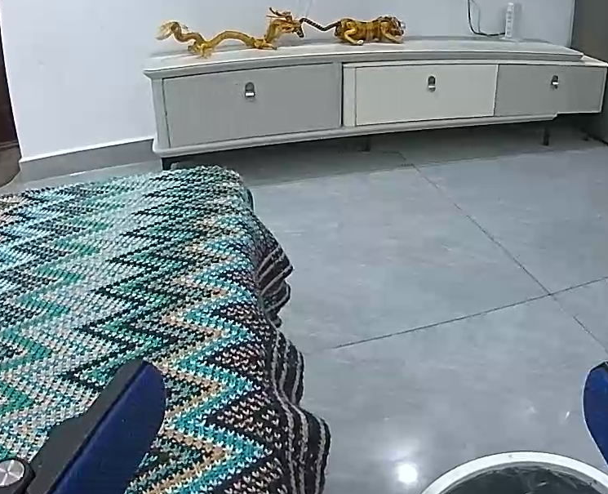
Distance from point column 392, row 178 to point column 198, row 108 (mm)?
676 mm

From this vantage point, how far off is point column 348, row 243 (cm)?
130 cm

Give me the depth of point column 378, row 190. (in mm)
1564 mm

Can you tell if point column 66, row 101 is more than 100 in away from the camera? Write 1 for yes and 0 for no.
0

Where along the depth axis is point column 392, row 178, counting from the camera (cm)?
164 cm

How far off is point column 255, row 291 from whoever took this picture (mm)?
356 mm

